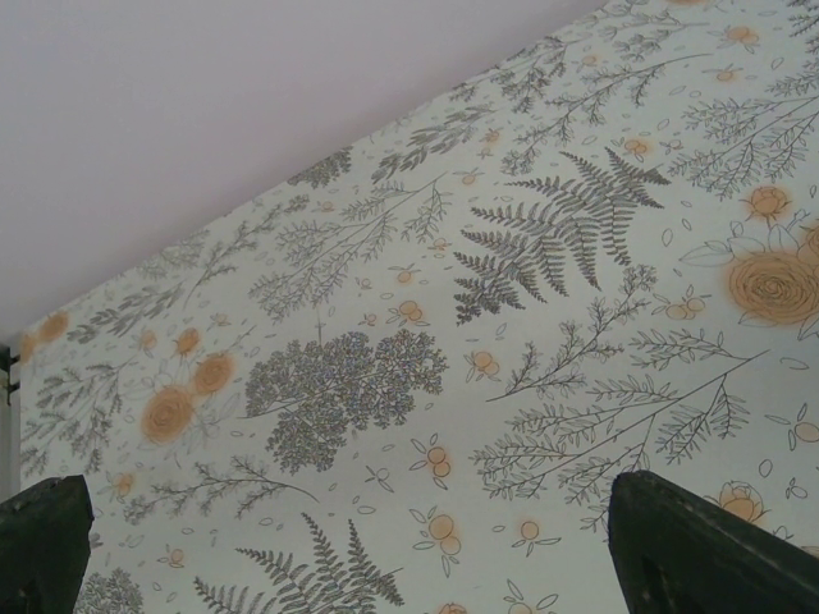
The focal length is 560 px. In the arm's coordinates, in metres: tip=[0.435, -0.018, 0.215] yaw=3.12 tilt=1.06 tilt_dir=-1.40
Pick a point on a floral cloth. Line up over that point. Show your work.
Floral cloth: at (543, 301)
Where the gripper would land: (491, 612)
Error right in the picture ≈ 0.054 m
Error up in the picture ≈ 0.158 m
Picture right, in the arm's axes = (cos(yaw), sin(yaw)) = (cos(3.12), sin(3.12)) = (-1.000, 0.022)
Picture up, in the arm's axes = (-sin(yaw), cos(yaw)) = (-0.022, -1.000)
Move = error right * picture right + error up * picture up = 0.054 * (-1.000, 0.022) + 0.158 * (-0.022, -1.000) = (-0.057, -0.157) m
New position = tip + move = (0.435, -0.018) + (-0.057, -0.157) = (0.378, -0.175) m
Length of the move = sqrt((-0.057)^2 + (-0.157)^2) = 0.167 m
Lined up already (within 0.02 m)? 0.167 >= 0.02, so no
